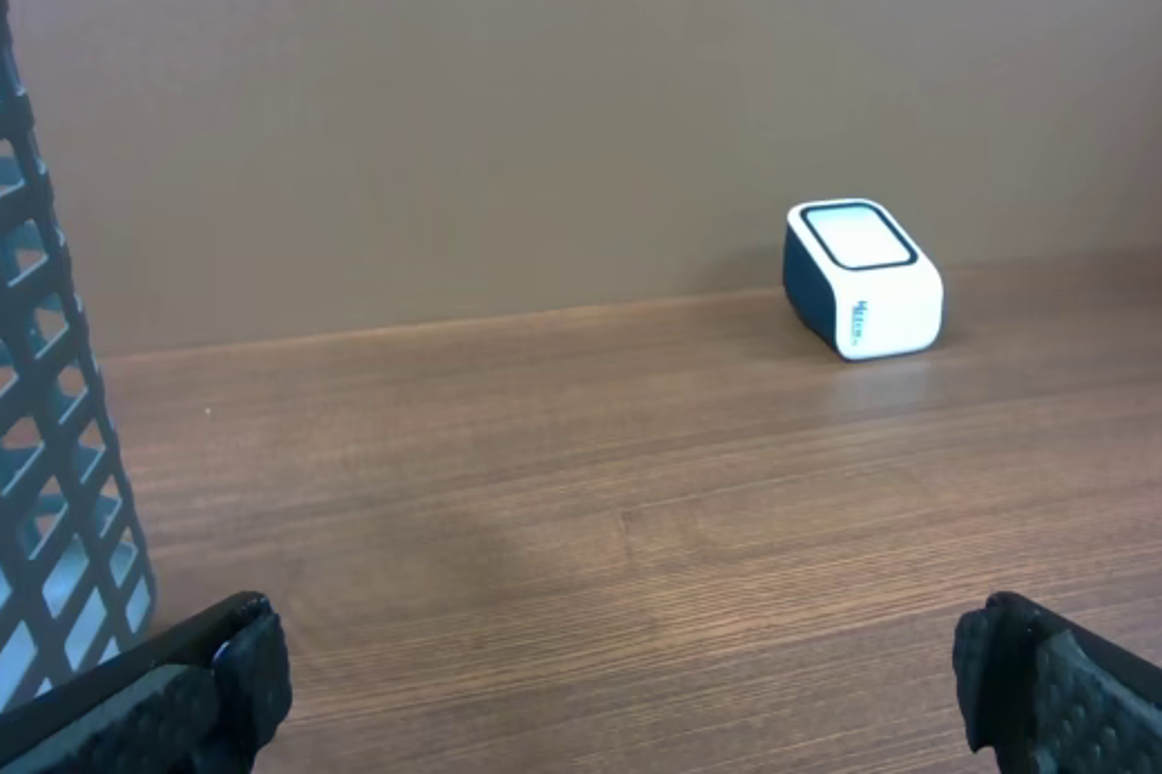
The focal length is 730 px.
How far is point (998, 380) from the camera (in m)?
0.511
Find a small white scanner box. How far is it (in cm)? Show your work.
Position in the image: (862, 275)
Edges: (783, 279), (940, 279)
Apparent size = 940 - 783 = 157 px
Physical size ≈ 12.2 cm
Depth = focal length × physical size / apparent size = 730 × 12.2 / 157 = 56.7 cm
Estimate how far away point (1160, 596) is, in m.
0.333
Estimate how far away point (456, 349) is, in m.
0.568
